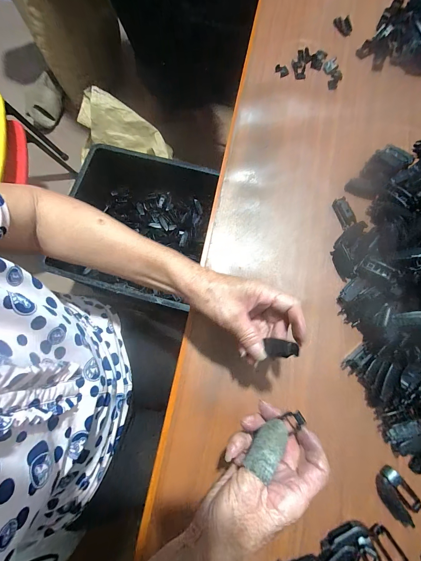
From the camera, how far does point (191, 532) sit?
0.737 feet

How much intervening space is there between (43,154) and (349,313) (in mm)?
1135

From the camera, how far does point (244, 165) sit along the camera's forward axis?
43.3 cm

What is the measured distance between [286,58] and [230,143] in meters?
0.22

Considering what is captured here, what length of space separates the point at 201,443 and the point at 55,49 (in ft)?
4.82

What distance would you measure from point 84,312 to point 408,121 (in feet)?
2.14

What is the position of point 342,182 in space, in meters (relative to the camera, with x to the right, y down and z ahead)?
(0.213, -0.157, 0.413)

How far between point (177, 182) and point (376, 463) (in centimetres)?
86.2

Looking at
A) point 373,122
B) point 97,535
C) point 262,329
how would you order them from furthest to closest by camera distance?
1. point 97,535
2. point 373,122
3. point 262,329

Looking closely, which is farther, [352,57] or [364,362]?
[352,57]

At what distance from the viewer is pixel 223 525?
19.1 centimetres

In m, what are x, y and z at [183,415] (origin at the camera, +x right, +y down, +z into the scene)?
(-0.035, 0.177, 0.336)

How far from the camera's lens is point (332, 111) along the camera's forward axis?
0.45m

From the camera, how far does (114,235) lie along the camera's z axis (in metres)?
0.29

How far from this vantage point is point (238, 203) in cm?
41.5

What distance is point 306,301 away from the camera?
1.224 ft

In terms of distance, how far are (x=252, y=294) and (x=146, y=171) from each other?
736 millimetres

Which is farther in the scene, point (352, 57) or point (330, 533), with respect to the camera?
point (352, 57)

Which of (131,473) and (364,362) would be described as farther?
(131,473)

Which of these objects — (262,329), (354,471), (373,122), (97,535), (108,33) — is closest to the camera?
(262,329)

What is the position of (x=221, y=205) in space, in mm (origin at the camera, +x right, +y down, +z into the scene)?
(19, -120, 415)

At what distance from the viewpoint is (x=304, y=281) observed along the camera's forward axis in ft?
1.25

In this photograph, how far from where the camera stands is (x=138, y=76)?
3.992ft
